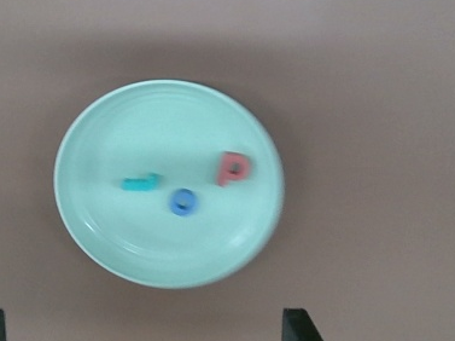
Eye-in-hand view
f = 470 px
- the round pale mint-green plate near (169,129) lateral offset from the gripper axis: 0.5 centimeters to the right.
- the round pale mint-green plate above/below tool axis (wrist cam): 5.0 centimeters up.
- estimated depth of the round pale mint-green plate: 41.7 centimeters.
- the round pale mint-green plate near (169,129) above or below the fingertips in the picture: Above.
